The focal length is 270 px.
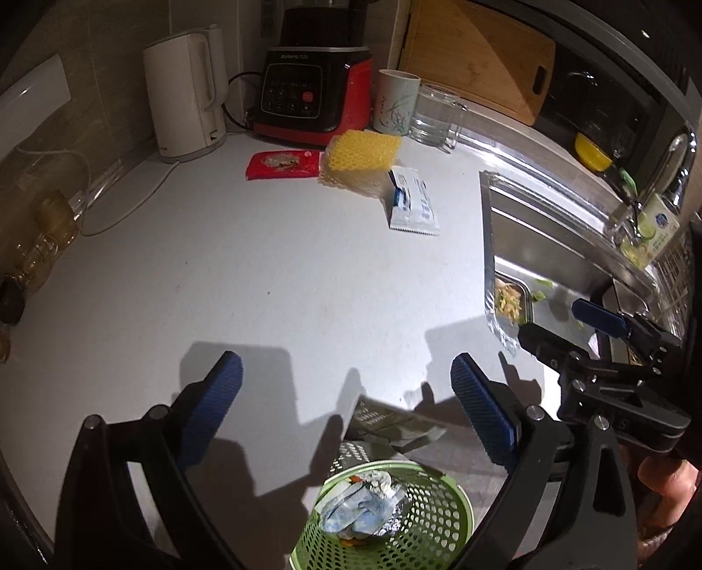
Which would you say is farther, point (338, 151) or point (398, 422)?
point (338, 151)

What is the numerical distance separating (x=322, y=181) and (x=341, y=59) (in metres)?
0.218

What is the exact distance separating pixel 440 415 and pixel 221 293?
243 millimetres

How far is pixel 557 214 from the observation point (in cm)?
45.9

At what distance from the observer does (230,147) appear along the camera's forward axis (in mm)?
441

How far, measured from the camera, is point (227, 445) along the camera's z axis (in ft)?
0.583

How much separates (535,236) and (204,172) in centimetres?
70.4

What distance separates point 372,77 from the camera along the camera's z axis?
44.8 centimetres

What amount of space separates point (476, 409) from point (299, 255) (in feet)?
0.810

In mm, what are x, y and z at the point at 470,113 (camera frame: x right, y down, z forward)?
(283, -390, 473)

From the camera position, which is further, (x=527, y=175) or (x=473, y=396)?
(x=527, y=175)

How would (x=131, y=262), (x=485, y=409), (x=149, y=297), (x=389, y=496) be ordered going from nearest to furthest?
(x=485, y=409), (x=149, y=297), (x=131, y=262), (x=389, y=496)

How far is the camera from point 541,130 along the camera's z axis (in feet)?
1.671

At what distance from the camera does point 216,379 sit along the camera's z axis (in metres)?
0.088

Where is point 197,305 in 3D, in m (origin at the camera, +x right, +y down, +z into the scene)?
(-0.153, 0.021, 0.248)

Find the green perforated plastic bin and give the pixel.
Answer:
(421, 517)

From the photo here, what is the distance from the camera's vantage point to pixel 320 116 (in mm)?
387

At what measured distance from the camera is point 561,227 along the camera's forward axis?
0.470m

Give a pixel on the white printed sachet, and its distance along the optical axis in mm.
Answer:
[414, 204], 327 mm
